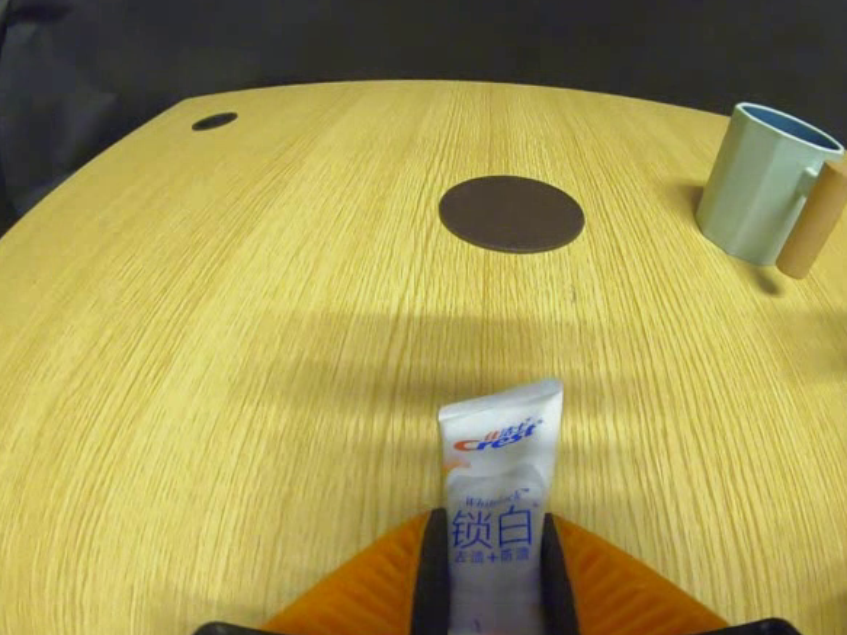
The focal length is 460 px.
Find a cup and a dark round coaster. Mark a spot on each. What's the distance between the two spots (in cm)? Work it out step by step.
Cup: at (775, 148), depth: about 21.0 cm
Dark round coaster: at (510, 214), depth: about 29.5 cm
Gap in the image plane: about 15.1 cm
Depth gap = 29.5 - 21.0 = 8.5 cm
Total distance = sqrt(gap in the image plane^2 + depth gap^2) = sqrt(15.1^2 + 8.5^2) = 17.3 cm
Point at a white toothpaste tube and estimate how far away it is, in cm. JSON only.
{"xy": [497, 456], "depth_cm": 12.6}
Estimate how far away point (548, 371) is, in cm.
20.5
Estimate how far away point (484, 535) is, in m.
0.110
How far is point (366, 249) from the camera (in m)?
0.260
